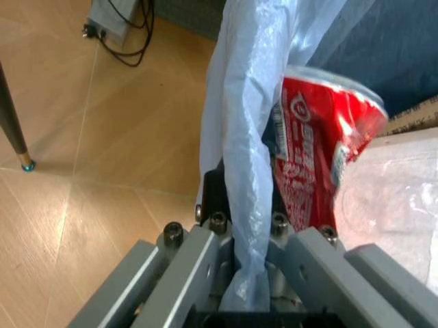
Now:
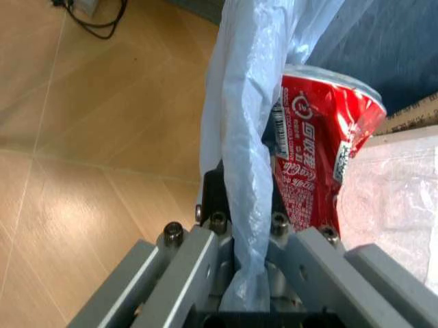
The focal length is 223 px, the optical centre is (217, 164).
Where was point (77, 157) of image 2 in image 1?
[112, 180]
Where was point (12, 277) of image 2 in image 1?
[57, 296]
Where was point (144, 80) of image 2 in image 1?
[170, 105]
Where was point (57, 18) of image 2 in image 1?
[91, 48]
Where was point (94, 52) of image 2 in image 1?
[125, 79]
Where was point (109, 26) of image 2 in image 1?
[137, 54]
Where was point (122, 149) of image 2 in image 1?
[152, 170]
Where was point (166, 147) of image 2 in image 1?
[192, 168]
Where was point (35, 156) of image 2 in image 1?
[74, 180]
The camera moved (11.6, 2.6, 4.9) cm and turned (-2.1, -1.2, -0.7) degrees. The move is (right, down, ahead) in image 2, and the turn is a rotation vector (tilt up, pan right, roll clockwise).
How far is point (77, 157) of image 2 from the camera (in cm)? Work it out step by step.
Match in image 1: (112, 180)
Lens distortion: small
Without the rotation = (112, 180) rotated by (2.1, 1.2, 0.7) degrees = (118, 170)
Shift in x = 118 - 77 = 41 px
Pixels from centre = 118 - 217 = -99 px
Depth = (focal length * move right - pixels from centre * move ahead) / shift = (223 * 11.6 - (-99) * 4.9) / 41 = (2586.8 - (-485.1)) / 41 = 3071.9 / 41 = 74.9 cm
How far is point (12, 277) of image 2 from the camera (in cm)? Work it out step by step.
Match in image 1: (57, 296)
Lens distortion: small, but non-square pixels can throw off triangulation
Estimated depth: about 63.0 cm
